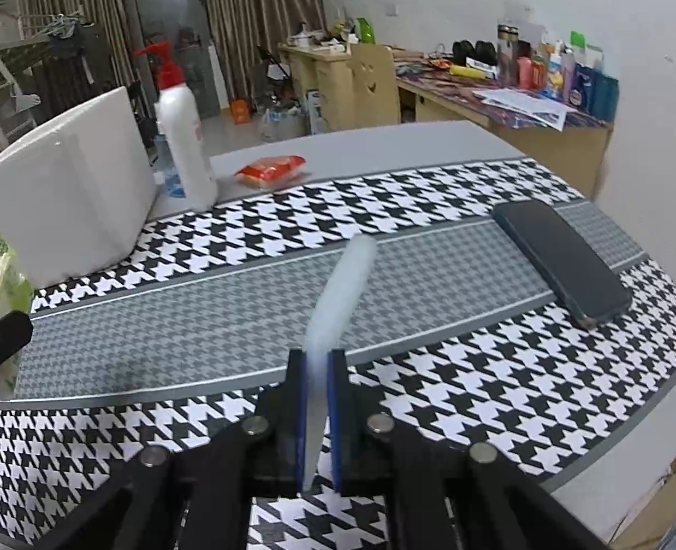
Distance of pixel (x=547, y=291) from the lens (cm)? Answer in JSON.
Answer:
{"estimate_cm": 24}
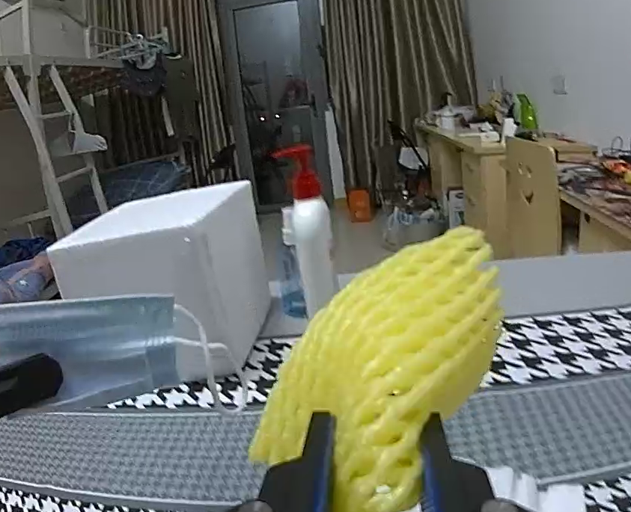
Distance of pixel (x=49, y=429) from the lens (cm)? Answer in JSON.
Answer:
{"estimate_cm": 39}
